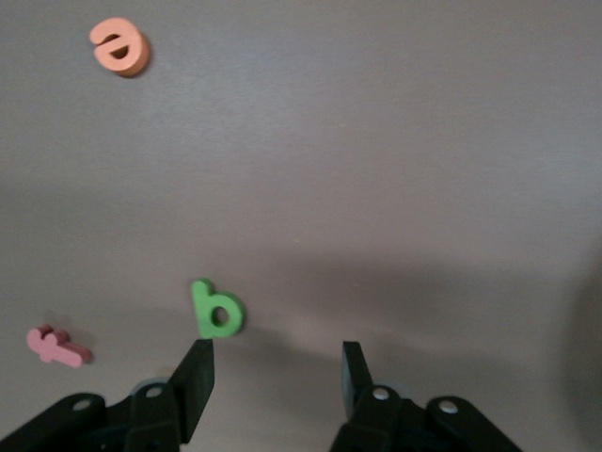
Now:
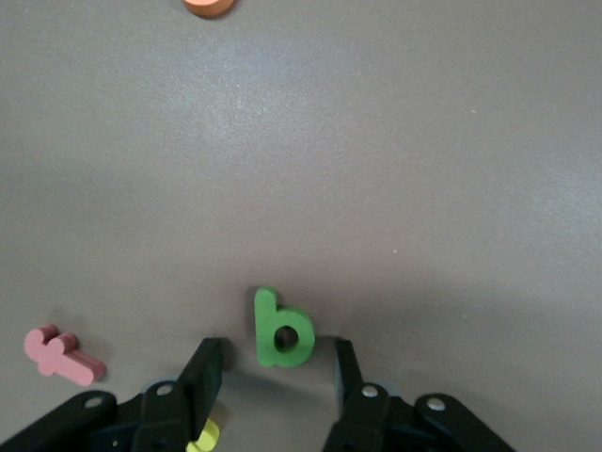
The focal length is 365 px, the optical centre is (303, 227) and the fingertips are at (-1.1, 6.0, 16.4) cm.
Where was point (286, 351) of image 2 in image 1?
[221, 325]
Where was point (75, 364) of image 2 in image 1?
[68, 352]
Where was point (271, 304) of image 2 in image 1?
[204, 291]
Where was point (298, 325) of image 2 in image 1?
[227, 305]
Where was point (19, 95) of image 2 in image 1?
out of view
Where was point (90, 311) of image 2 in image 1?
[74, 311]
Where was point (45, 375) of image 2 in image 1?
[46, 362]
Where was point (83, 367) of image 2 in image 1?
[74, 354]
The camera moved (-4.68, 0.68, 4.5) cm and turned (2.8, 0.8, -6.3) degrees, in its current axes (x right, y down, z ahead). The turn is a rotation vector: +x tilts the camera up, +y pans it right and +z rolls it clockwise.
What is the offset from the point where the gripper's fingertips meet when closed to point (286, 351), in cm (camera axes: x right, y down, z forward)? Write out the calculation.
Match in image 1: (221, 325)
Lens distortion: small
Without the rotation = (221, 325) rotated by (-2.8, -0.8, 6.3) degrees = (203, 335)
Shift in x = 203 − 286 = -83 px
Pixels from centre = 203 − 303 = -100 px
Depth = (focal length × move right − pixels from centre × move ahead) / shift = (365 × (-4.68) − (-100) × 4.5) / (-83) = (-1708.2 − (-450)) / (-83) = -1258.2 / (-83) = 15.2 cm
Right of the camera = (x − centre x) × depth / focal length = (286 − 303) × 15.2 / 365 = -0.7 cm
Down from the camera = (y − centre y) × depth / focal length = (351 − 227) × 15.2 / 365 = 5.2 cm
From the fingertips = (right, down, depth) − fingertips = (-0.7, 5.2, 15.2) − (-1.1, 6.0, 16.4) = (0.4, -0.8, -1.2) cm
Between the fingers? yes
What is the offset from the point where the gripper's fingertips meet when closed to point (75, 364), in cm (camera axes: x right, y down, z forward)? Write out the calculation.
Match in image 1: (68, 352)
Lens distortion: small, but the parallax is too slight for a reliable depth
Estimated depth ≈ 15.1 cm
Right of the camera = (x − centre x) × depth / focal length = (75 − 303) × 15.1 / 365 = -9.4 cm
Down from the camera = (y − centre y) × depth / focal length = (364 − 227) × 15.1 / 365 = 5.7 cm
From the fingertips = (right, down, depth) − fingertips = (-9.4, 5.7, 15.1) − (-1.1, 6.0, 16.4) = (-8.3, -0.3, -1.3) cm
Between the fingers? no
